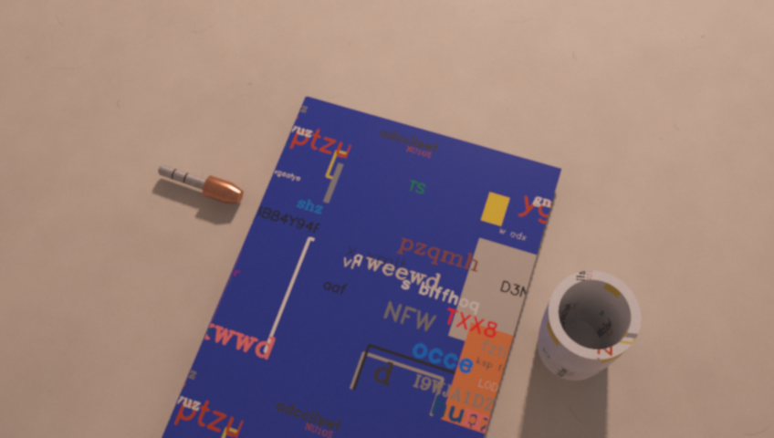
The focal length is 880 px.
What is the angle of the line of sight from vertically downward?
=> About 22°
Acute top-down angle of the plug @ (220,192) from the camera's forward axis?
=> About 65°
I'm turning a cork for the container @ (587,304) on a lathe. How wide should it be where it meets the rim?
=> About 0.033 m
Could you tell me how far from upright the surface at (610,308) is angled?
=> About 2°
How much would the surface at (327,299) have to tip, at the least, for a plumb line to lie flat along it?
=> About 90°
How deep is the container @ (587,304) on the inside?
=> About 0.059 m
